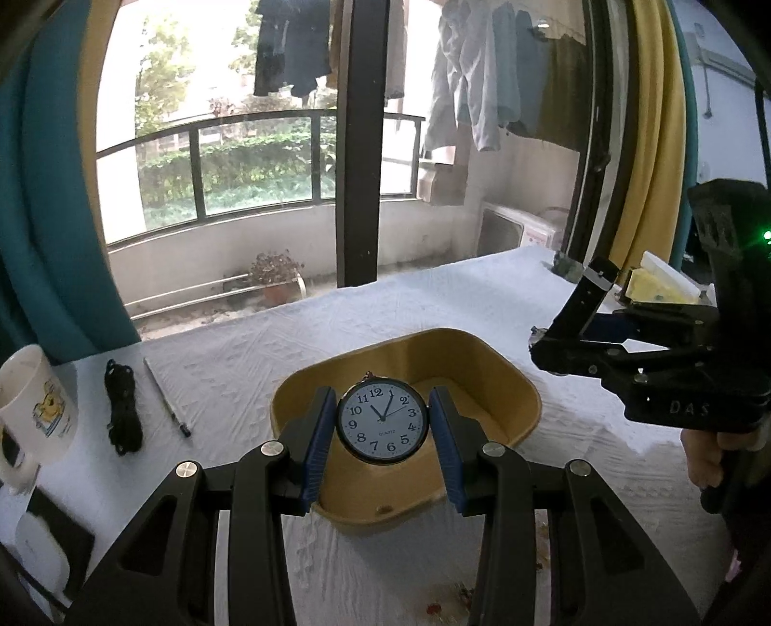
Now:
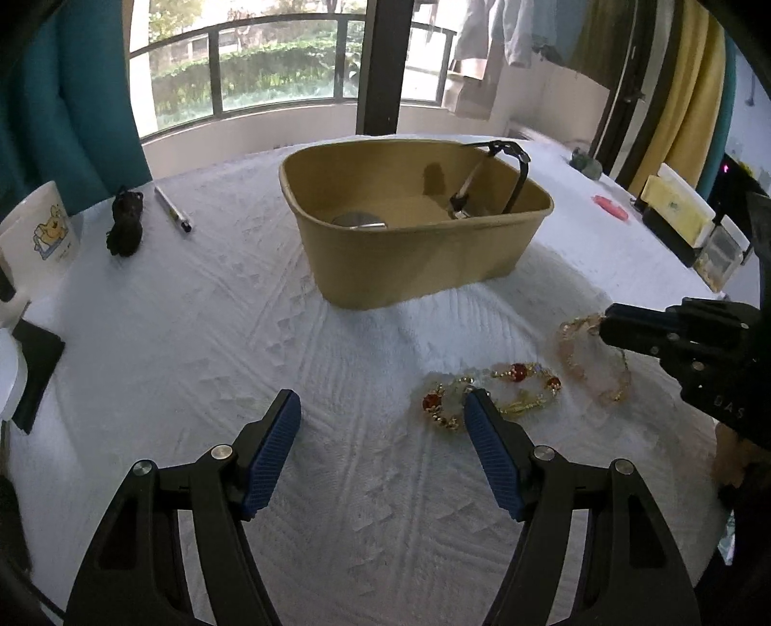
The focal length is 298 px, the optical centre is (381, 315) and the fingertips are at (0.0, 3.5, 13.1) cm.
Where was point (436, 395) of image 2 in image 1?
[437, 603]
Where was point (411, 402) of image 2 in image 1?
[417, 610]
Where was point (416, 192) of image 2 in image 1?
[402, 385]
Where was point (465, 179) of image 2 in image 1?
[452, 373]
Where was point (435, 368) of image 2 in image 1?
[435, 579]
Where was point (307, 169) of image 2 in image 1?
[292, 395]
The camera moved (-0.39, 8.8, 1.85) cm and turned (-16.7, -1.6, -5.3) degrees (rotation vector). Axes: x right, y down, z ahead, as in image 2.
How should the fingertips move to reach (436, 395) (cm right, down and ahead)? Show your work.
Match in image 1: (437, 603)
Lens distortion: too large to triangulate
Depth by eye ~ 12.4 cm
Right of the camera ~ 2.4 cm
Down from the camera ~ 3.5 cm
From the fingertips = (right, down, depth) - fingertips = (2.4, 3.5, 12.4) - (0.0, 3.5, 13.1) = (2.4, 0.0, -0.7) cm
Is that point where the fingertips would close? maybe
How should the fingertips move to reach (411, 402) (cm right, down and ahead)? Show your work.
Match in image 1: (417, 610)
Lens distortion: too large to triangulate
Depth by eye ~ 12.7 cm
Right of the camera ~ 1.3 cm
Down from the camera ~ 3.9 cm
From the fingertips = (right, down, depth) - fingertips = (1.3, 3.9, 12.7) - (0.0, 3.5, 13.1) = (1.3, 0.4, -0.4) cm
Is that point where the fingertips would close? yes
